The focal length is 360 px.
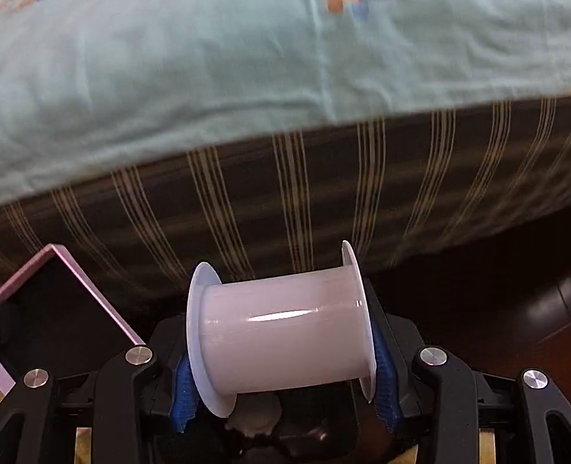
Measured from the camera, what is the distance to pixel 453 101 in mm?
158

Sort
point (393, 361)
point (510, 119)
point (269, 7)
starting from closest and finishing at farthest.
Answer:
point (393, 361)
point (269, 7)
point (510, 119)

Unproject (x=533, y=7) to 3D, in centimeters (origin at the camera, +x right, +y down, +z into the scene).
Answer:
(15.4, -13.3, 14.7)

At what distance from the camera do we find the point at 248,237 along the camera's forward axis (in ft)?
0.672

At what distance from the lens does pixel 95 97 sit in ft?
0.481

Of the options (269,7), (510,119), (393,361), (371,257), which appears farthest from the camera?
(371,257)

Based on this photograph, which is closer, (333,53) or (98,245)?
(333,53)

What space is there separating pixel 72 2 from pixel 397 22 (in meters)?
0.260

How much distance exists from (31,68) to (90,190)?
0.093m

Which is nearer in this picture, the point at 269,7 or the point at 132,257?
the point at 269,7

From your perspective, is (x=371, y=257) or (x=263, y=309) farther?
(x=371, y=257)

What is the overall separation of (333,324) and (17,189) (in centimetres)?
18.0

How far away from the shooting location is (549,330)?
1.648ft

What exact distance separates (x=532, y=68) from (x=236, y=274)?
0.230 metres

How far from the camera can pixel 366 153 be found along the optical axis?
17.3 cm

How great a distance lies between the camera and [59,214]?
0.170 metres

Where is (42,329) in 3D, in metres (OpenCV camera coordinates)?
(-0.122, 0.052, 0.146)

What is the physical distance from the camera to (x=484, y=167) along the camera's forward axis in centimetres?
19.5

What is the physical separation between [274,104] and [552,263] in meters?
0.684

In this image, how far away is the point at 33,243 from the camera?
0.181 meters

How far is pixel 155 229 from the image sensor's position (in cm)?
18.8

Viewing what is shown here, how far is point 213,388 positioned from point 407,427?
53mm

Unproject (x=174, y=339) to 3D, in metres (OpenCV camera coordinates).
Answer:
(-0.029, 0.029, 0.089)
